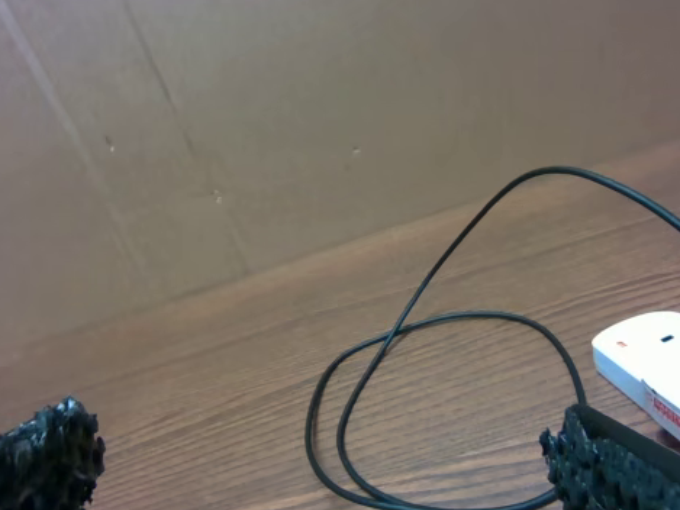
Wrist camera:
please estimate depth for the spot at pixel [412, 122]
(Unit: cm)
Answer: 57.5
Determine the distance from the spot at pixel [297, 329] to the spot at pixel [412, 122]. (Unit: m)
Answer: 0.287
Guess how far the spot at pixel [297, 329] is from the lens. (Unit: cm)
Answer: 48.7
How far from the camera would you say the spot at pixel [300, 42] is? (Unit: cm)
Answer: 54.1
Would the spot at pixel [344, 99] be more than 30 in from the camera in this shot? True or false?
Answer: False
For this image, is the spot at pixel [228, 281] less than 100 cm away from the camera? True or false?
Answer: True
